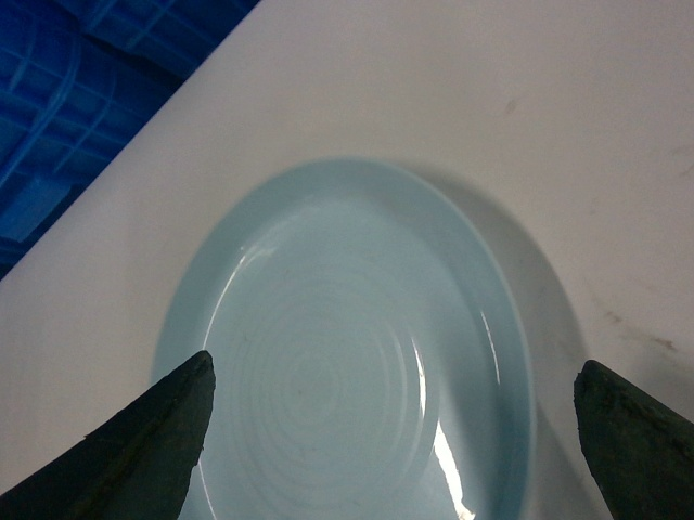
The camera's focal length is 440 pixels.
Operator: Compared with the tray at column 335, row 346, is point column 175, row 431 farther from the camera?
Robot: Nope.
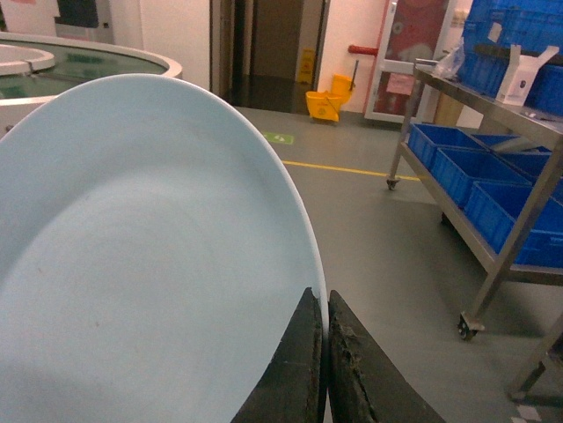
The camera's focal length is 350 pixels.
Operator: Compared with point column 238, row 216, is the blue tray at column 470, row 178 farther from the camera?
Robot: Yep.
